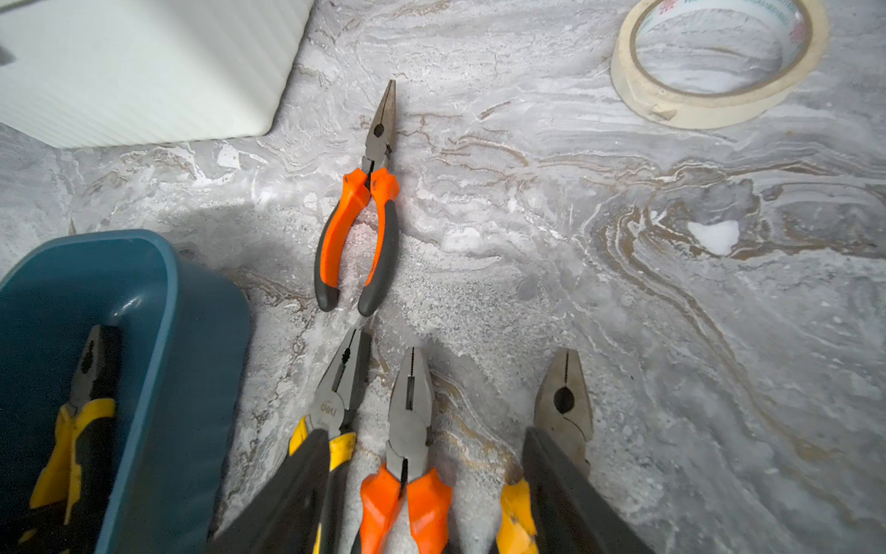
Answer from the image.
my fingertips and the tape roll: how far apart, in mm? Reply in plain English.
From the end effector fingertips to the tape roll it is 294 millimetres.
